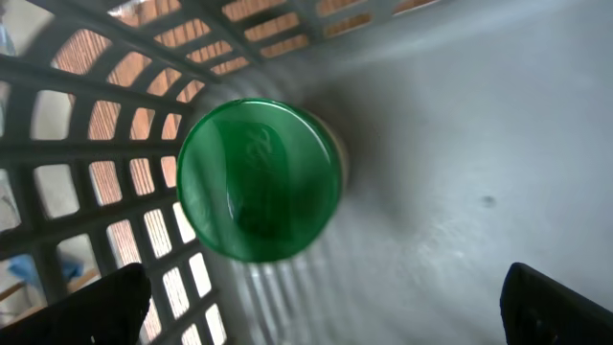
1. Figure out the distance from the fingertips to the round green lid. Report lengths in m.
0.045 m
